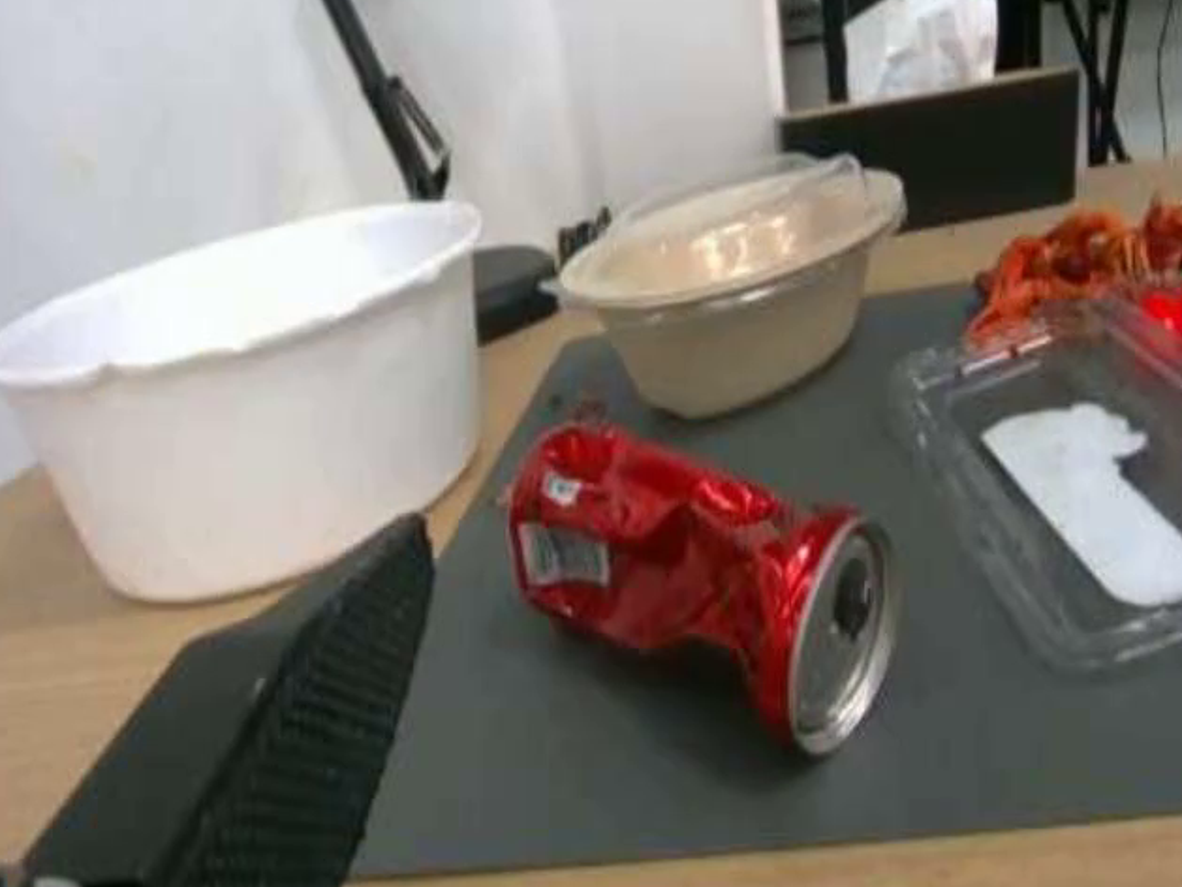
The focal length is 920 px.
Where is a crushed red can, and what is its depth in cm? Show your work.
Position in the image: (694, 583)
Endpoints: (518, 464), (890, 667)
Apparent size = sqrt((890 - 518)**2 + (667 - 464)**2) = 424 px
Actual size ~ 13.4 cm
Distance = focal length * actual size / apparent size = 920 * 13.4 / 424 = 29.1 cm
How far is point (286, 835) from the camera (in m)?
0.082
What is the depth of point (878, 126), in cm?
68.4
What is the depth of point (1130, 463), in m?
0.350
